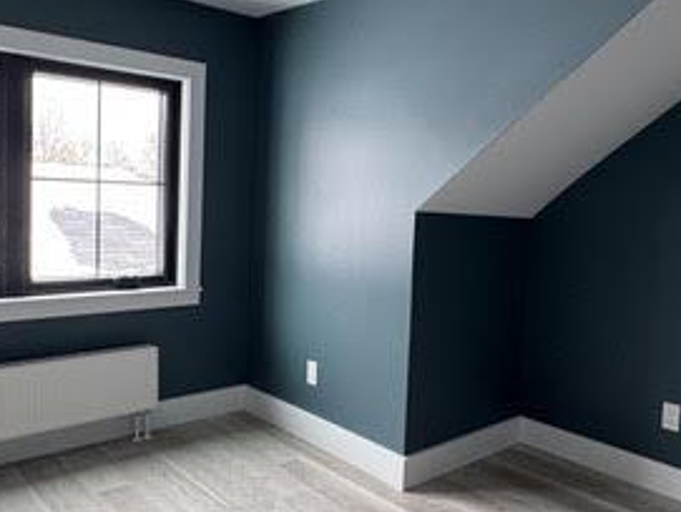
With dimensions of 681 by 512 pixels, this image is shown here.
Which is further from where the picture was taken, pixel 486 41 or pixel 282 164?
pixel 282 164

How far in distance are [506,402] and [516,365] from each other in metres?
0.21

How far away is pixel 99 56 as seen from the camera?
10.4ft

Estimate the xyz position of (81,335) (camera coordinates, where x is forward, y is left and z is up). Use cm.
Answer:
(328, 125, -38)

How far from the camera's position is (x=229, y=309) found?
384 centimetres

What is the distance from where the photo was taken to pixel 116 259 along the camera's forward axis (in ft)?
11.4

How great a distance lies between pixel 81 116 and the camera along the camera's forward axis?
10.7 feet

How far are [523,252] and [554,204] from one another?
0.30 meters

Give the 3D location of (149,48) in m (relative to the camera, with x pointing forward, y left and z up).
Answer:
(3.35, 0.95, 1.05)

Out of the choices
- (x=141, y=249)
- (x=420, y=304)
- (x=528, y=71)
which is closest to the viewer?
(x=528, y=71)

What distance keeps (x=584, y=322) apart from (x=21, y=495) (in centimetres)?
267

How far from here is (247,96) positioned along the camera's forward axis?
379cm

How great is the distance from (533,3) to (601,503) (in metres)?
2.12

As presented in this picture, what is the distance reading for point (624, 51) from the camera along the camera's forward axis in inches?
94.1

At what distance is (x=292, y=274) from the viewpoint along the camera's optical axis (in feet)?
11.8

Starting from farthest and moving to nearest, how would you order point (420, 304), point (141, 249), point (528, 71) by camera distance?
point (141, 249)
point (420, 304)
point (528, 71)

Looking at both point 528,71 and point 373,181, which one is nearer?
point 528,71

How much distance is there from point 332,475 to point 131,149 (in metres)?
1.92

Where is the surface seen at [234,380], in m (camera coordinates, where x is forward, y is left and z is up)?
(3.90, 0.60, -0.71)

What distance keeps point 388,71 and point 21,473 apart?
2.44m

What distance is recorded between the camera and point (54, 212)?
3218 mm

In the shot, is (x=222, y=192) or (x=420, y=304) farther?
(x=222, y=192)

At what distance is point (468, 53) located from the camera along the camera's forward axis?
270 cm
